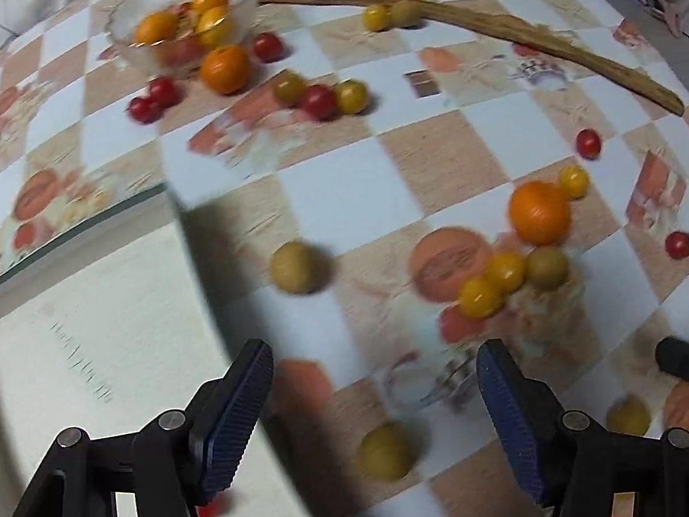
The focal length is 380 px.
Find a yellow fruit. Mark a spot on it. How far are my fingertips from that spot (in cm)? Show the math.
Where the fingertips would meet: at (373, 345), depth ≈ 13.1 cm
Yellow fruit: at (505, 268), depth ≈ 19.2 cm
Ahead = object depth − fingertip depth = 19.2 − 13.1 = 6.1 cm
Right of the fingertips ≈ 6.9 cm
Down from the fingertips ≈ -2.3 cm
Total distance = √(ahead² + right² + down²) = √(6.1² + 6.9² + (-2.3)²) = 9.5 cm
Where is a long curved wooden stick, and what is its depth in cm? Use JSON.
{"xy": [508, 27], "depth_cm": 28.2}
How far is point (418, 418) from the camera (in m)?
0.177
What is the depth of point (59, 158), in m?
0.209
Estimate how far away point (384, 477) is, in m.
0.147
